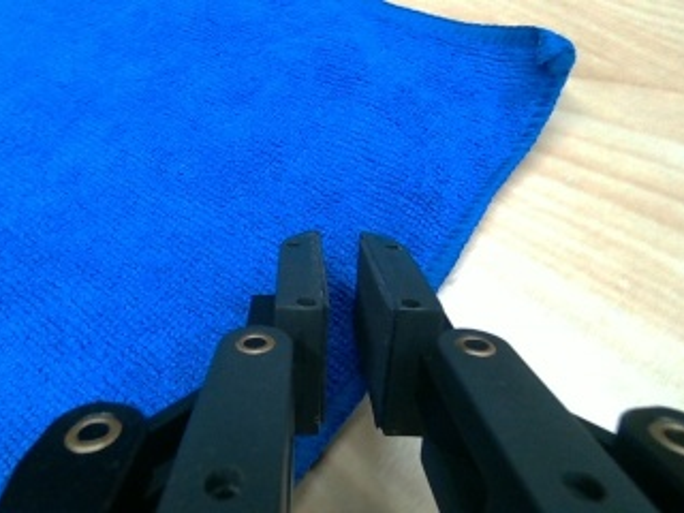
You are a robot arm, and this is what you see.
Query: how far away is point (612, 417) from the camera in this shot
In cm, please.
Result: Depth: 11.1 cm.
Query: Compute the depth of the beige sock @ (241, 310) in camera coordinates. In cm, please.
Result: There isn't a beige sock in this view.
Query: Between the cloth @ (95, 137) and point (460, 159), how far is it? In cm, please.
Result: Roughly 11.3 cm in a straight line.
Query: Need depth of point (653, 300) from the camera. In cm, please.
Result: I'd estimate 12.6 cm.
